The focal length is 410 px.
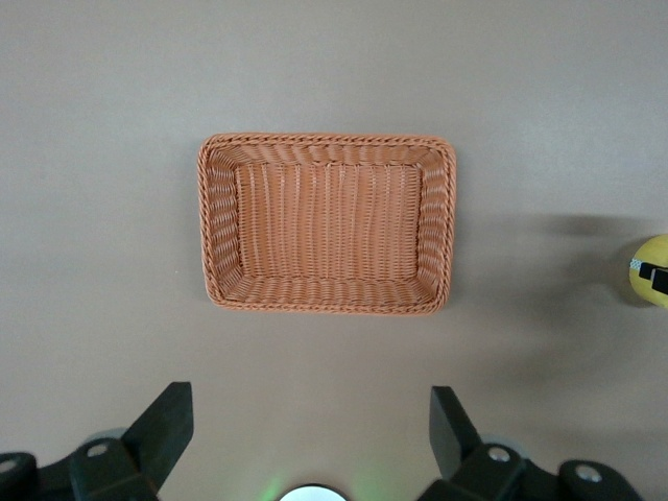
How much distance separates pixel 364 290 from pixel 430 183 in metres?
0.182

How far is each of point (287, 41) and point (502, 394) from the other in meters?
0.633

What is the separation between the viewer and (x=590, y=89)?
0.560 metres

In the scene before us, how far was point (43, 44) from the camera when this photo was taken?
57.3cm

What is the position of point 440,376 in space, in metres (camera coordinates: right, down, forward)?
(0.169, 0.197, 0.656)

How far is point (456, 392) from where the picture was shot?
661mm

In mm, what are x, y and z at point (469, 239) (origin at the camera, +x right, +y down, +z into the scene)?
(199, -23, 610)

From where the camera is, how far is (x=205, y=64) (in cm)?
57.1

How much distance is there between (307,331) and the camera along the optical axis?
648 millimetres

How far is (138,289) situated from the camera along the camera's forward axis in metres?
0.643

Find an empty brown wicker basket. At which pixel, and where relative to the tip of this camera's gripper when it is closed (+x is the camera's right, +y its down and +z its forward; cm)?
[214,223], offset (-16.3, -10.6, 40.7)

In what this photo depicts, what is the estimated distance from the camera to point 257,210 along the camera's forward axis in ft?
1.997

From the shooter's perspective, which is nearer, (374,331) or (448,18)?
(448,18)

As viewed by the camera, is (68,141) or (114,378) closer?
(68,141)

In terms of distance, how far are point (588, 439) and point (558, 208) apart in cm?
39.5

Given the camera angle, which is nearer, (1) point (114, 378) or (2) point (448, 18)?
(2) point (448, 18)

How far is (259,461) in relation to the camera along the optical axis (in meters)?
0.700

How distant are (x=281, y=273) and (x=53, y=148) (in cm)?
38.9
